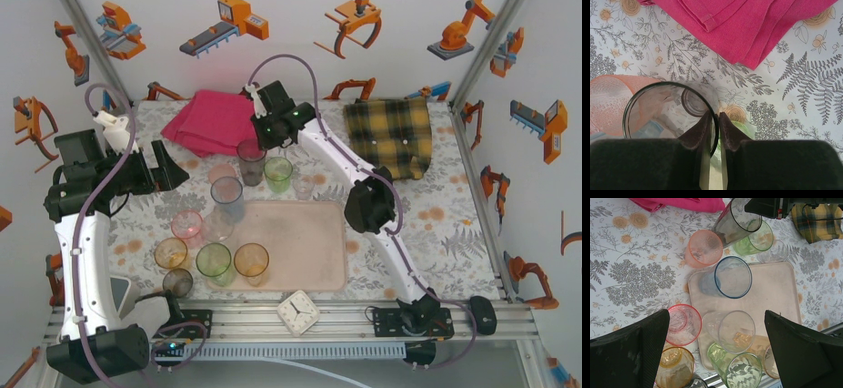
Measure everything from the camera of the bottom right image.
How far off is the peach dimpled tumbler seen at (704, 248) from the pink tumbler seen at (683, 323)? Use m. Leave out the unit.
0.206
How far off is the surface at (622, 324) from the blue-tinted tumbler seen at (731, 277)? Use m. Leave out the unit.
0.270
How far off is the surface at (802, 381) from the green tumbler seen at (738, 370)? Use m. Leave out the unit.
0.239
